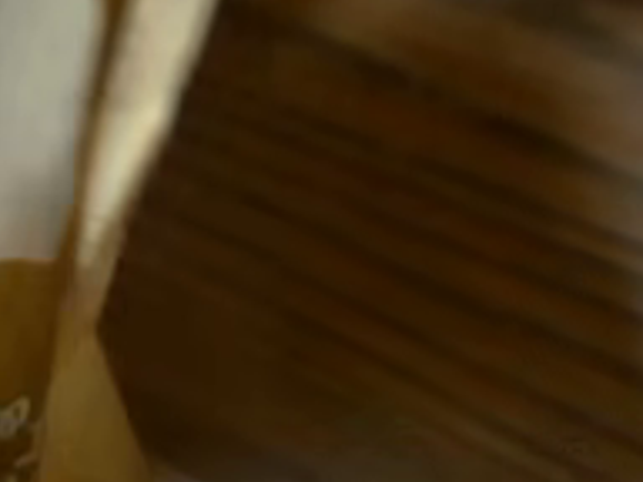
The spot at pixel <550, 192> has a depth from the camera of 0.129 m.
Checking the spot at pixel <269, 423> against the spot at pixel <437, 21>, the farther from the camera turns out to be the spot at pixel <269, 423>.
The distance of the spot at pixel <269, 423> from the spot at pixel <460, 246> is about 0.039 m.
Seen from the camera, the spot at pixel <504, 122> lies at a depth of 0.126 m.
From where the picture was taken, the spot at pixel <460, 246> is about 0.134 m away.
